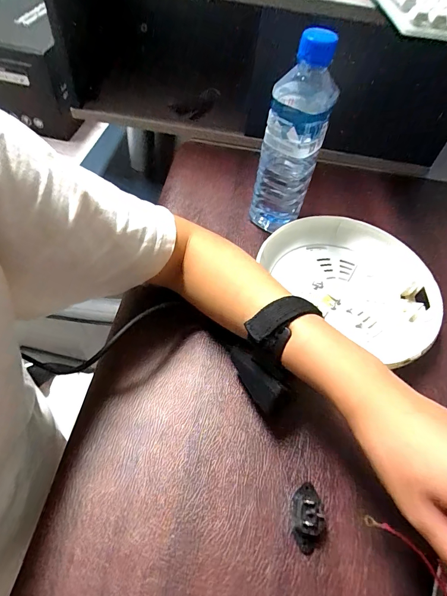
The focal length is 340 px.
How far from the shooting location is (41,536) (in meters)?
0.263

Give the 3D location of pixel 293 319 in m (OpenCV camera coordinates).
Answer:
(0.055, 0.017, 0.271)

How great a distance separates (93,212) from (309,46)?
0.255 meters

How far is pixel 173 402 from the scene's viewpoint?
33.1 cm

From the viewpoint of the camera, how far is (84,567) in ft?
0.819

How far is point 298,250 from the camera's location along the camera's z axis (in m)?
0.455

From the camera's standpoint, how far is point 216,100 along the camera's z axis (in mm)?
607

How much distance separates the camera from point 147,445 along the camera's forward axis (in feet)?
1.005

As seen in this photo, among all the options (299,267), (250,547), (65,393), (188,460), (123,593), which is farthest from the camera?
(65,393)

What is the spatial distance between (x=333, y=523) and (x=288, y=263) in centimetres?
27.6

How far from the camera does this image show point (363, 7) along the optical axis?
0.439m

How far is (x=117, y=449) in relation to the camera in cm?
30.1

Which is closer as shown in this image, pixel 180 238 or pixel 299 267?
pixel 180 238

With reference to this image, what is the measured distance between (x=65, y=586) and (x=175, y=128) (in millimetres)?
591

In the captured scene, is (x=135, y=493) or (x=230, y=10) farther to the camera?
(x=230, y=10)

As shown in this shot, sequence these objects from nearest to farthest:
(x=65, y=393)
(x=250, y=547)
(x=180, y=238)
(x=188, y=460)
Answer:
(x=250, y=547)
(x=188, y=460)
(x=180, y=238)
(x=65, y=393)

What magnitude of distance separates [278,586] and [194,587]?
0.063 metres

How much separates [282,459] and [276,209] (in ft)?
0.999

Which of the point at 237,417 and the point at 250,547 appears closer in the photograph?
the point at 250,547

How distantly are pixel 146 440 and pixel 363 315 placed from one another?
269 millimetres

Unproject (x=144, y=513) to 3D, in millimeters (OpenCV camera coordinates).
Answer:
(-64, 174, 275)

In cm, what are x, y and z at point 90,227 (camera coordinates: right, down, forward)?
(-10.1, -5.3, 26.0)

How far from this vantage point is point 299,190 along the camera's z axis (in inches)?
16.93
